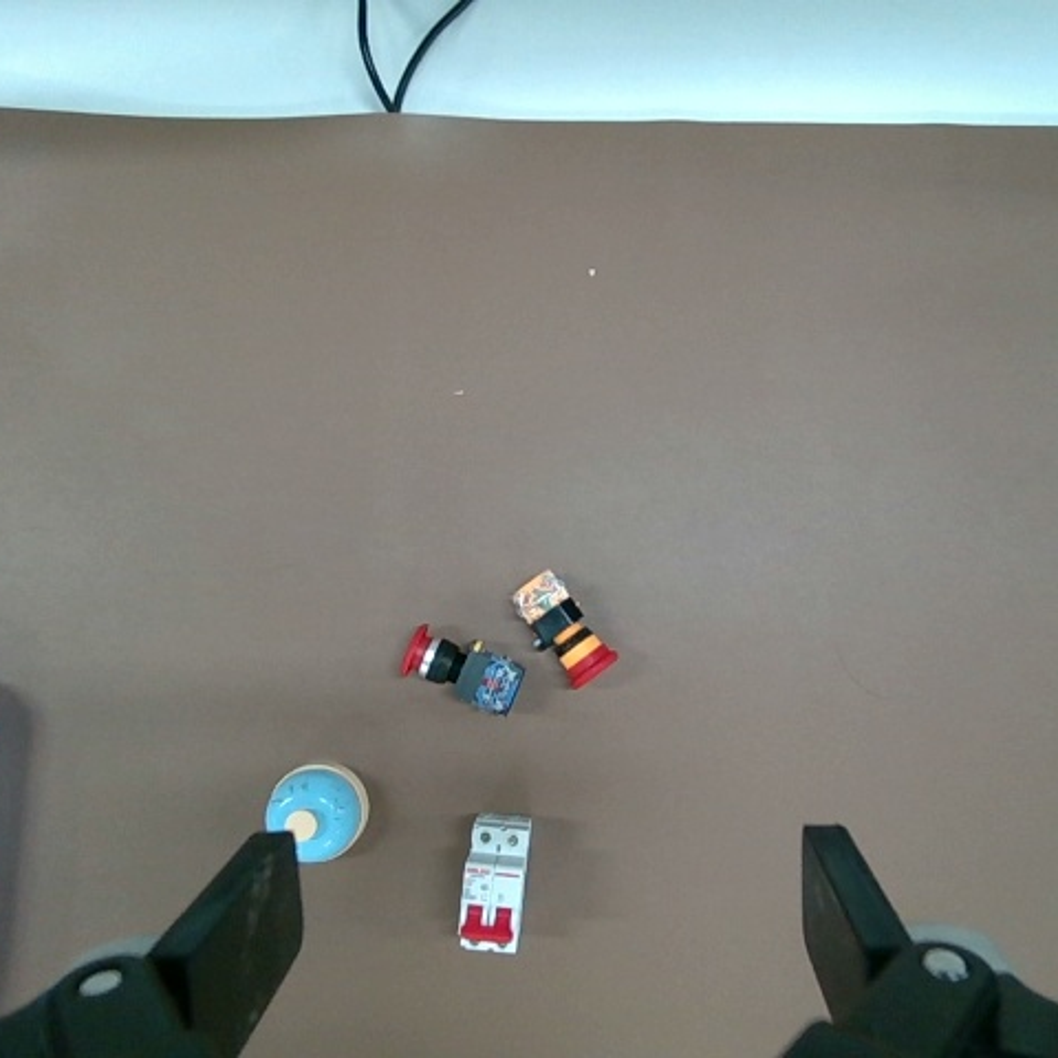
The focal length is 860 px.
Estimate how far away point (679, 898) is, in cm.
57.6
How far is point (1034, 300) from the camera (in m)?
0.614
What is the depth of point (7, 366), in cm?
59.2
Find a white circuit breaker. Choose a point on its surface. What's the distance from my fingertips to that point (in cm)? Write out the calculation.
Where the fingertips would meet: pixel (550, 842), depth ≈ 16.4 cm
White circuit breaker: pixel (497, 869), depth ≈ 51.6 cm
Ahead = object depth - fingertip depth = 51.6 - 16.4 = 35.2 cm
Right of the fingertips ≈ -5.6 cm
Down from the fingertips ≈ 14.5 cm
Straight-line distance = √(ahead² + right² + down²) = √(35.2² + (-5.6)² + 14.5²) = 38.5 cm
